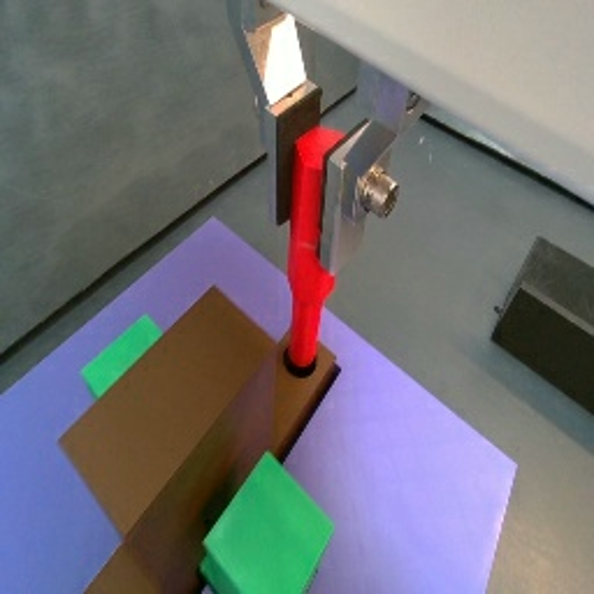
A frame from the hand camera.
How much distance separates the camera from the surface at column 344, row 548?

It's roughly 16.3 centimetres from the lens.

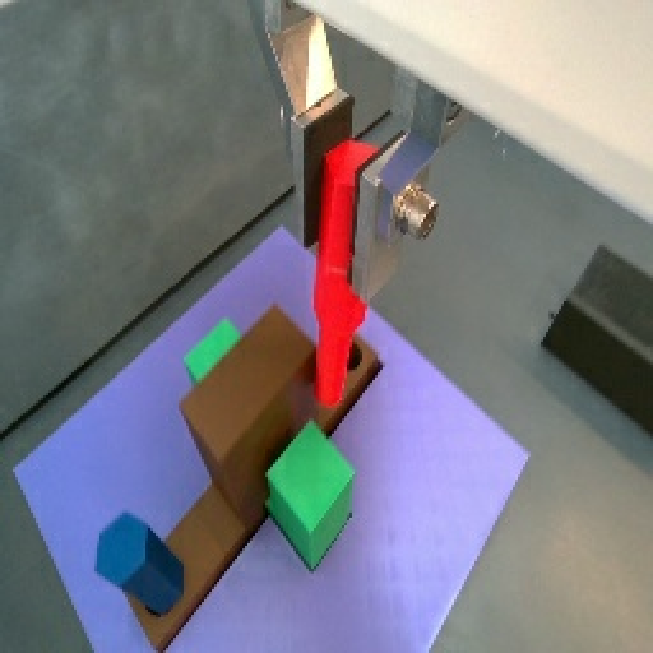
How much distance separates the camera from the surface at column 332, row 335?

It's roughly 17.4 centimetres from the lens.

